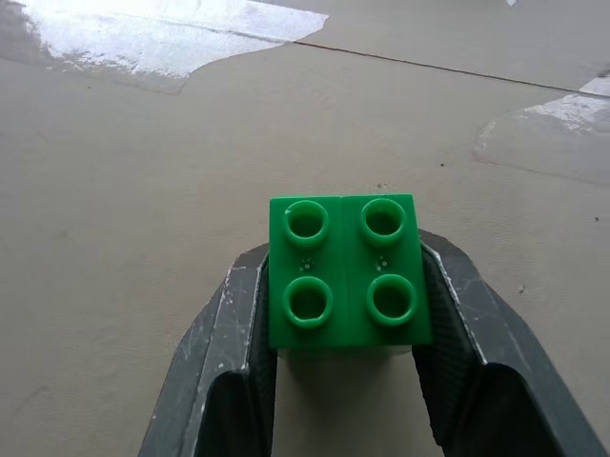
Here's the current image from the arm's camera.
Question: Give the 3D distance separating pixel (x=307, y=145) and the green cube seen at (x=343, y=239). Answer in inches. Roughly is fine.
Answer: 3

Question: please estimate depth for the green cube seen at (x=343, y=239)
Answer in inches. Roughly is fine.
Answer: 3

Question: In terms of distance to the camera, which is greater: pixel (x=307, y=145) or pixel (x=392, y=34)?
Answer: pixel (x=392, y=34)

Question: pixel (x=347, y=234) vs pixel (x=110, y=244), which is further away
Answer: pixel (x=110, y=244)

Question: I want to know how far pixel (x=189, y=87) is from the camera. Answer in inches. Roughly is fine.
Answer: 6

